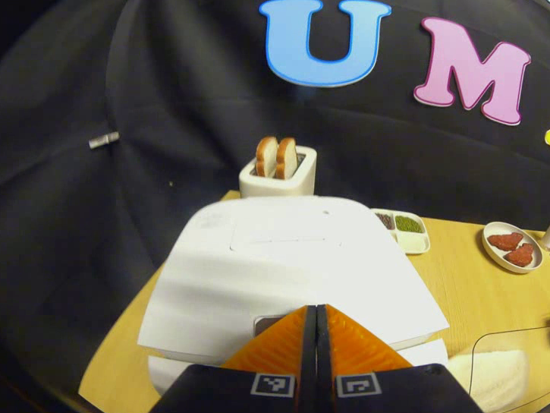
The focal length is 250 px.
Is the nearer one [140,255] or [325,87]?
[325,87]

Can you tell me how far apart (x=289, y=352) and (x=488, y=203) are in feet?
2.526

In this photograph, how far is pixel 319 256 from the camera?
0.211 meters

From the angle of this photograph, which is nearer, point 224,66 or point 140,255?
point 224,66

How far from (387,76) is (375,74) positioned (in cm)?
2.9

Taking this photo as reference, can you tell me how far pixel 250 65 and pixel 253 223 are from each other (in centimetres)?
47.9

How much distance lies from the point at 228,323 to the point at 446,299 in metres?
0.415

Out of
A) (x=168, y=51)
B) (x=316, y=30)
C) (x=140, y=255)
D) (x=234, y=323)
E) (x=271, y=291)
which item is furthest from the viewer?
(x=140, y=255)

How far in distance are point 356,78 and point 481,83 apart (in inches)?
13.09

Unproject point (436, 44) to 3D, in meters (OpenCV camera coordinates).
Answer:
(0.351, -0.437, 0.343)

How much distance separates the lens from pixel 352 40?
0.404 meters

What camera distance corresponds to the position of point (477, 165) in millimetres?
481

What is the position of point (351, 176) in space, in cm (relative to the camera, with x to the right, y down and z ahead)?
(20.0, -9.1, 61.1)

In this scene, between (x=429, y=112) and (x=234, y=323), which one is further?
(x=429, y=112)

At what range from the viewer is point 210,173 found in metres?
0.715

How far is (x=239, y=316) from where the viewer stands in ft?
0.526

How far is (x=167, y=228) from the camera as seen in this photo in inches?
32.80

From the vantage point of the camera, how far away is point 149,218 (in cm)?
80.5

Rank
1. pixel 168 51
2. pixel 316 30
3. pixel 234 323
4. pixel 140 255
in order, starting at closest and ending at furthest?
pixel 234 323 < pixel 316 30 < pixel 168 51 < pixel 140 255

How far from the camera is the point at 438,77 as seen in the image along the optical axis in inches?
15.52

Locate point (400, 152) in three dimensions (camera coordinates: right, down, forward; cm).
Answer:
(31.3, -15.8, 53.8)

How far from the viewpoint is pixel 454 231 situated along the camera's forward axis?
1.708ft

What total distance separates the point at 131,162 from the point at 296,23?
0.676m
